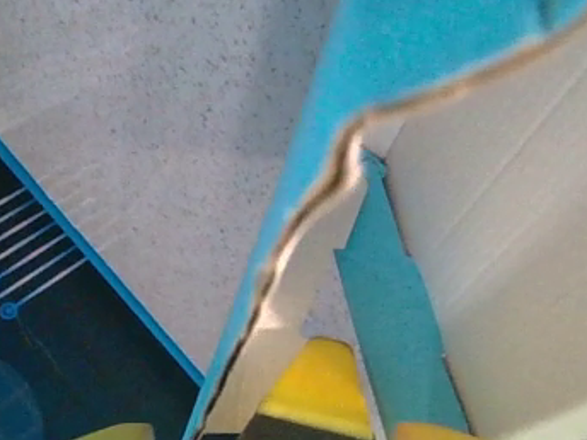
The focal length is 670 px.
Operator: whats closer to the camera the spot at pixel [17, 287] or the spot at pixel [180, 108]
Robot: spot at pixel [180, 108]
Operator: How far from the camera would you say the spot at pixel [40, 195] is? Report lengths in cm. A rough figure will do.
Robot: 72
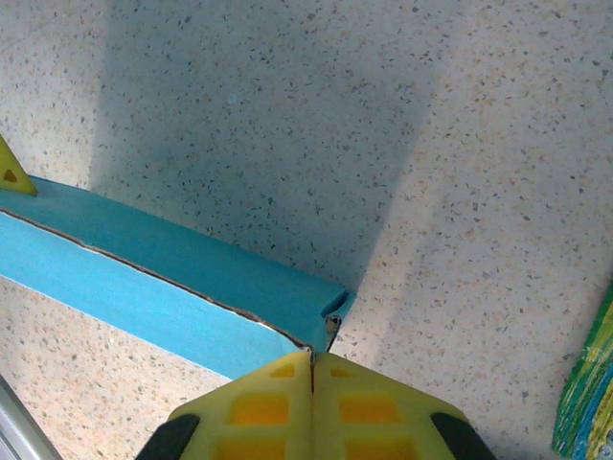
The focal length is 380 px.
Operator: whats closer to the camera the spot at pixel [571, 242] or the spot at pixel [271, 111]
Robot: spot at pixel [571, 242]
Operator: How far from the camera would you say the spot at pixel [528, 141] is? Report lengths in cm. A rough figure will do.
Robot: 21
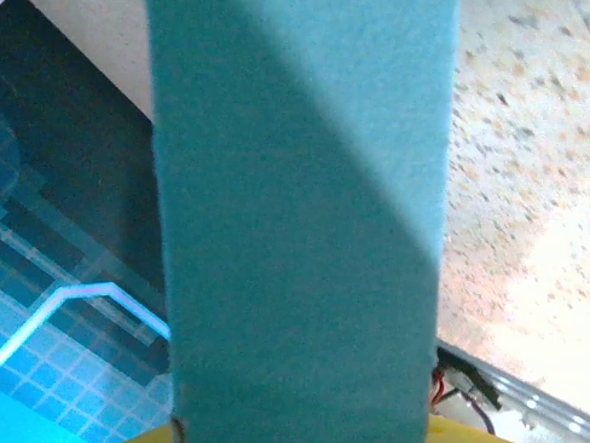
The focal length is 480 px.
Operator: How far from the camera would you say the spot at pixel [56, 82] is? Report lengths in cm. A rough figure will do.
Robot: 63
